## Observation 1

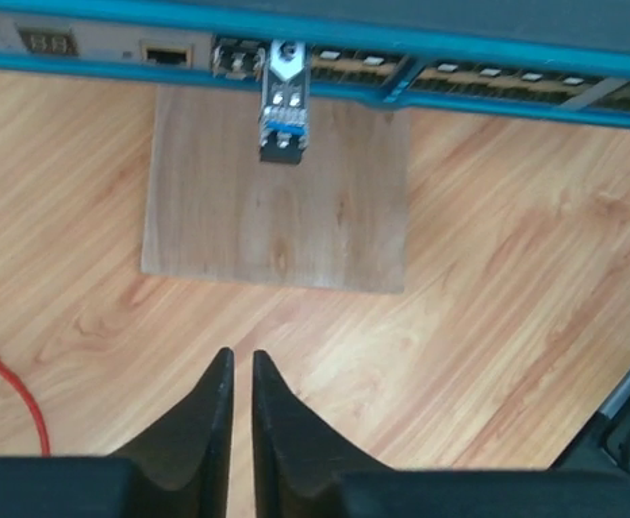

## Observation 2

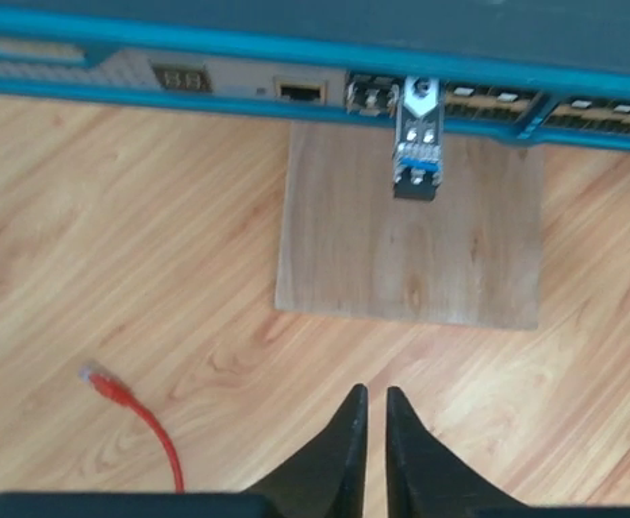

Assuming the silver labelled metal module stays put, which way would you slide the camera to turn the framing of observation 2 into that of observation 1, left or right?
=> right
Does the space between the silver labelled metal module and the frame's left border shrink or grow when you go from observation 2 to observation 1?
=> shrink
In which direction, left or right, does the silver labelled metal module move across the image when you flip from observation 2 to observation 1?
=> left
